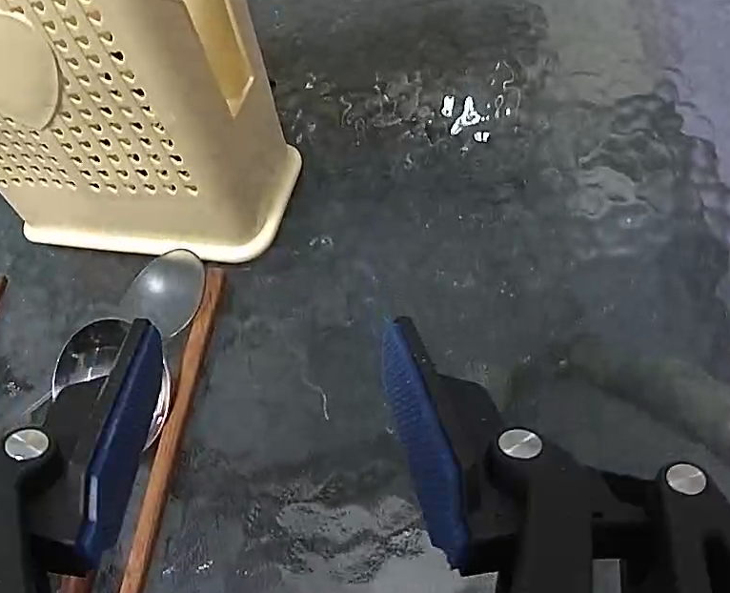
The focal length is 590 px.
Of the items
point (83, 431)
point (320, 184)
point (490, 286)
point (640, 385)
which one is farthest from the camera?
point (320, 184)

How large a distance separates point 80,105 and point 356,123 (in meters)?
0.129

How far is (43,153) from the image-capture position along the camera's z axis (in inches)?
7.61

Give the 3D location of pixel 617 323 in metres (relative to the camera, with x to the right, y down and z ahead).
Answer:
(0.083, 0.012, 0.181)

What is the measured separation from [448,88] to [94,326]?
187 mm

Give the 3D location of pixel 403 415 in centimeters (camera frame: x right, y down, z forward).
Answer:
(0.8, 2.2, 10.9)

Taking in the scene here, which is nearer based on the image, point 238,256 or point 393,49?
point 238,256

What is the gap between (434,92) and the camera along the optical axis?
26.1 cm

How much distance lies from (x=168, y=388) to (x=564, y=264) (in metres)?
0.140

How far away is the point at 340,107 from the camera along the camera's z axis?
268mm

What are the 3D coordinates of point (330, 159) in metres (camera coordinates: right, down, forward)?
(-0.015, -0.059, 0.248)

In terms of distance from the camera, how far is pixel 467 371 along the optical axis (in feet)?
0.599

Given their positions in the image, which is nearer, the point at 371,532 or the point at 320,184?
the point at 371,532

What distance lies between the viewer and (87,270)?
234 mm

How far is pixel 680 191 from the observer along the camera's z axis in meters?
0.204

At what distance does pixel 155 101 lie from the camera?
159mm

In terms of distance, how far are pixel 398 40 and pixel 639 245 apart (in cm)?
17.4

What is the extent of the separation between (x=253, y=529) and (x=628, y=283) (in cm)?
14.2

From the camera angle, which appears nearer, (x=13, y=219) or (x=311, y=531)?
(x=311, y=531)

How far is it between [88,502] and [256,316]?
0.137 meters

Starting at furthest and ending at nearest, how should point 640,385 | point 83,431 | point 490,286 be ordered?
point 490,286 > point 640,385 > point 83,431

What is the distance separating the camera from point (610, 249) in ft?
0.646

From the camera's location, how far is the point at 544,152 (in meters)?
0.228
